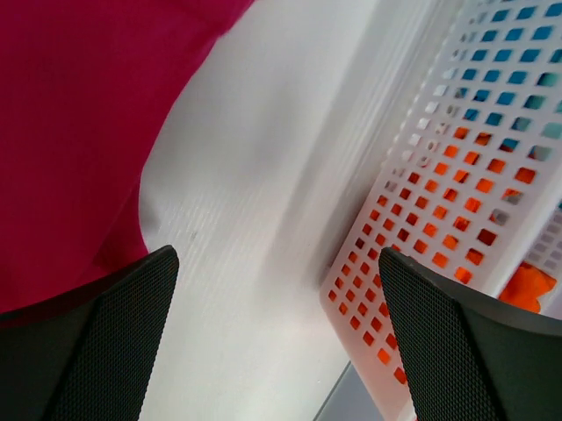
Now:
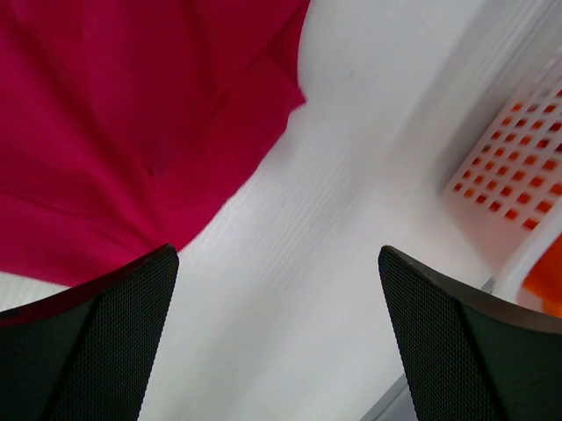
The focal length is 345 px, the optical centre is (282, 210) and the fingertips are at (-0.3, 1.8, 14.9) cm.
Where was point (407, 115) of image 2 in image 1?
[273, 237]
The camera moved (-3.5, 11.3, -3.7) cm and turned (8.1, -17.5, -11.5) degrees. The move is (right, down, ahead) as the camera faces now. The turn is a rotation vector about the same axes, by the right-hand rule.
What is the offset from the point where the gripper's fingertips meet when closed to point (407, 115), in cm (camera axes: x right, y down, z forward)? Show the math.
In image 1: (273, 237)
Lens distortion: small
With the camera's turn undone = (273, 237) rotated by (-8.1, 17.5, 11.5) degrees = (371, 298)
Shift in y = 298 - 115 = 183 px
Pixels from centre = 298 - 210 = 88 px
Depth = (focal length * move down - pixels from centre * move ahead) / shift = (345 * 11.3 - 88 * (-3.7)) / 183 = (3898.5 - (-325.6)) / 183 = 4224.1 / 183 = 23.1 cm
Right of the camera = (x - centre x) * depth / focal length = (407 - 282) * 23.1 / 345 = 8.4 cm
Down from the camera = (y - centre y) * depth / focal length = (115 - 210) * 23.1 / 345 = -6.4 cm
From the fingertips = (right, down, depth) - fingertips = (8.4, -6.4, 23.1) - (-0.3, 1.8, 14.9) = (8.7, -8.2, 8.2) cm
If I closed now, would that point be between the fingertips? no
